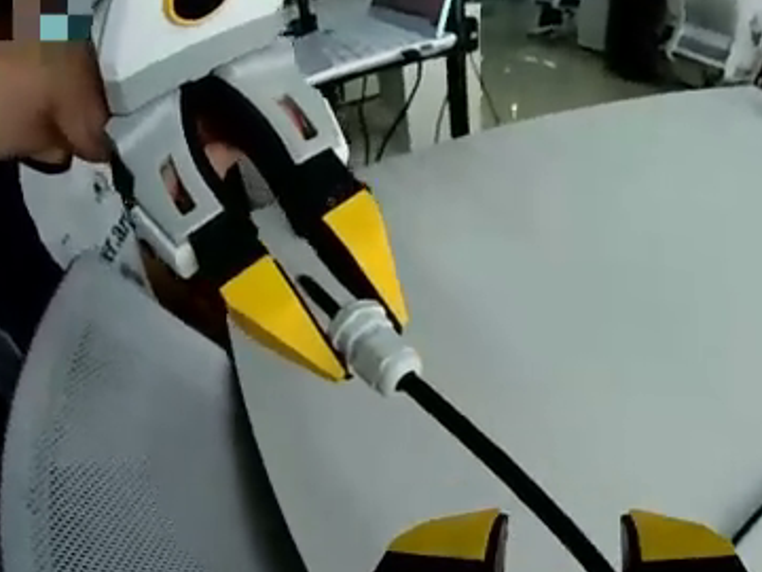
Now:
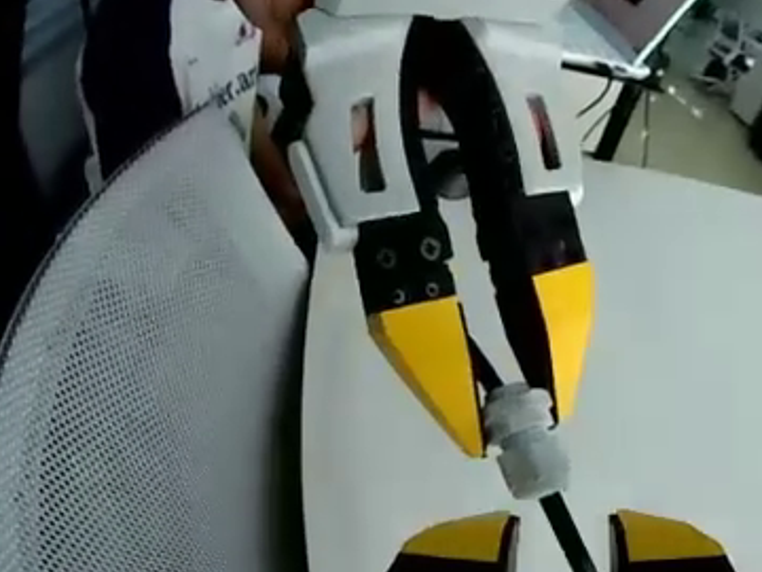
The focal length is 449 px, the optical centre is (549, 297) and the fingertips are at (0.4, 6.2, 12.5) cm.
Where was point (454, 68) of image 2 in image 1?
[226, 110]
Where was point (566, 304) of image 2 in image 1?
[358, 226]
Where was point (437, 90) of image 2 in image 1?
[224, 134]
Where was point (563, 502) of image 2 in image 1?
[428, 385]
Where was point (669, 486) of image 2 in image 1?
[628, 378]
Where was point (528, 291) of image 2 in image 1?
[325, 230]
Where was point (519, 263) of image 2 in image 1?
[311, 214]
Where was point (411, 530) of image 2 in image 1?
[395, 530]
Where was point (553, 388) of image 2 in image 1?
[377, 294]
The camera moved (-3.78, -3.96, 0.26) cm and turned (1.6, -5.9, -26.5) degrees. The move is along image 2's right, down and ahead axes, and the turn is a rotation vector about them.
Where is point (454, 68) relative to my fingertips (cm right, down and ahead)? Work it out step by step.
Same point in image 1: (226, 110)
Lens distortion: too large to triangulate
Depth ≈ 13.1 cm
Right of the camera ≈ -3.1 cm
Down from the camera ≈ -7.5 cm
Offset = (right, down, depth) - fingertips = (-3.1, -7.5, 13.1) - (0.4, 6.2, 12.5) = (-3.5, -13.7, 0.6) cm
Between the fingers? no
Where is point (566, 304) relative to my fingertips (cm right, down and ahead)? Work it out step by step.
Same point in image 1: (358, 226)
Lens distortion: large, but it has little effect on this depth
With the camera's turn undone = (358, 226) rotated by (-1.6, 5.9, 26.5) degrees = (456, 176)
Parallax in y = 176 - 304 = -128 px
Pixels from centre = 176 - 297 = -121 px
Depth = (focal length × move down - pixels from centre × move ahead) / parallax = (449 × (-3.96) - (-121) × 0.26) / (-128) = (-1778.04 - (-31.46)) / (-128) = -1746.58 / (-128) = 13.6 cm
Right of the camera = (x - centre x) × depth / focal length = (566 - 549) × 13.6 / 449 = 0.5 cm
Down from the camera = (y - centre y) × depth / focal length = (304 - 297) × 13.6 / 449 = 0.2 cm
Offset = (right, down, depth) - fingertips = (0.5, 0.2, 13.6) - (0.4, 6.2, 12.5) = (0.1, -6.0, 1.1) cm
Between the fingers? no
